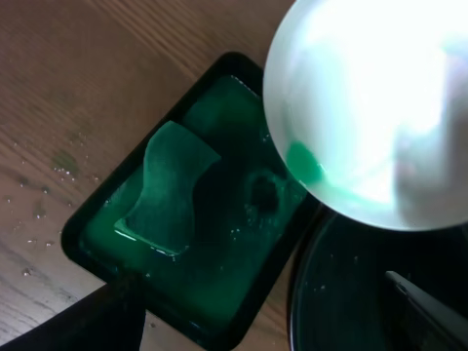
Operator: Quick one: lateral offset from the jaws to the sponge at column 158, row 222, in cm? A rough figure will do.
Robot: left: 9
Operator: gripper pushed 30 cm where it points... still short of the sponge?
Robot: nope
